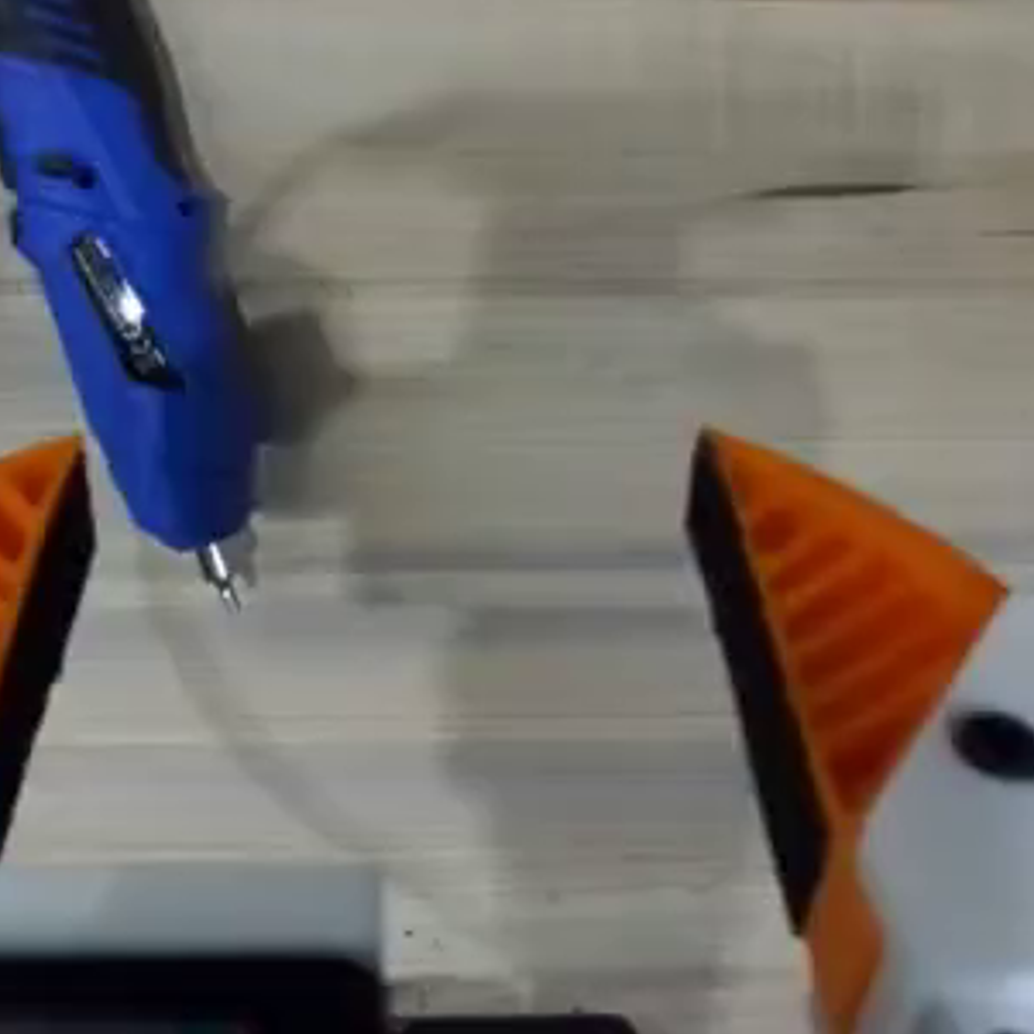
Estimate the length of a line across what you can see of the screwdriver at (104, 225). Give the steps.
Actual size ≈ 5.7 cm
Edges: (23, 257), (209, 185)
Size in pixels = √((209 - 23)² + (257 - 185)²) = 199 px
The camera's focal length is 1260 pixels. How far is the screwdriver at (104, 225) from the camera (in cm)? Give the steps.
Distance from the camera = focal length · actual size / size in pixels = 1260 · 5.7 / 199 = 36.1 cm
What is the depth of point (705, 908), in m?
0.422
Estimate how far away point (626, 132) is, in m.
0.389
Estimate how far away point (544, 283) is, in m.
0.394
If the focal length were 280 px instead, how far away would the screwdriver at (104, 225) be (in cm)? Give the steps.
Distance from the camera = focal length · actual size / size in pixels = 280 · 5.7 / 199 = 8.0 cm
